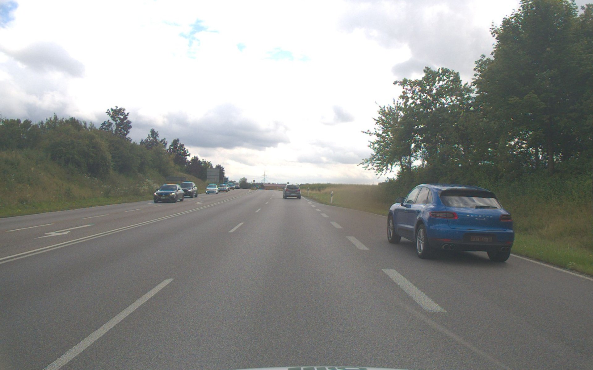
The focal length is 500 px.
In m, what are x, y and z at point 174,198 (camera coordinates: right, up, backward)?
(-10.55, -1.30, -41.61)

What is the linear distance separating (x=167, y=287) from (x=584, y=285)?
22.4ft

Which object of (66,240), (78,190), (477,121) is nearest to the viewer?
(66,240)

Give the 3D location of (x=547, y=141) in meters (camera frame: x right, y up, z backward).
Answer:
(12.15, 1.89, -24.62)

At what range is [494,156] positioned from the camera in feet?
96.8

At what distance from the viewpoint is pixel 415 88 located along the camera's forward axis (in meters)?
37.2

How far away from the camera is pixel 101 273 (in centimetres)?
845

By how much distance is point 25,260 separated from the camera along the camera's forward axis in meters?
10.0

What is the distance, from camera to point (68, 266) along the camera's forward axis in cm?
919

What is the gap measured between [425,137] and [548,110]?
1419cm

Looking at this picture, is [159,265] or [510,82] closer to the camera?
[159,265]

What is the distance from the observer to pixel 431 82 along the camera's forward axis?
35.5m

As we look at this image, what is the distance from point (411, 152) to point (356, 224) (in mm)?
21292

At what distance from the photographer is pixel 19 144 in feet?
155

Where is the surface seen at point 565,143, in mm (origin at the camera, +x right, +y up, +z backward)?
(13565, 1884, -25596)

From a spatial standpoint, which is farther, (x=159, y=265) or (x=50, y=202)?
(x=50, y=202)

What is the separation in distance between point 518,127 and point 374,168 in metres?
20.1

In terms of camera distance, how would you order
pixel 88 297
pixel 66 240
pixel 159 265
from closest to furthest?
pixel 88 297 < pixel 159 265 < pixel 66 240

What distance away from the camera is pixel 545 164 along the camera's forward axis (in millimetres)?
26356

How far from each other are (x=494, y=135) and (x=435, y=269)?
74.5 ft

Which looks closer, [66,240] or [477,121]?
[66,240]

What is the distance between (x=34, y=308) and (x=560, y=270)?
30.5 feet

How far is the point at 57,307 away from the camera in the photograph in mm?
6172
